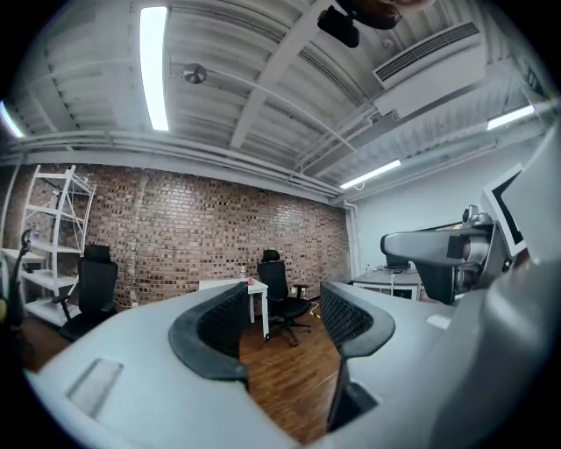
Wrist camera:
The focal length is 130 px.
Tell me if pixel <319, 264> is farther away than pixel <292, 149>. Reply YES or NO.
=> YES
Pixel <299, 125> further away than pixel <320, 265>? Reply YES or NO.
=> NO
Which is farther out, pixel <374, 240> or pixel <391, 283>?
=> Pixel <374, 240>
What is the true 3D distance from pixel <183, 228> to pixel <319, 264>? I need it in cm.
=> Approximately 269 centimeters
Pixel <183, 228> is how far from the camera? I need it in cm.
=> Approximately 157 centimeters
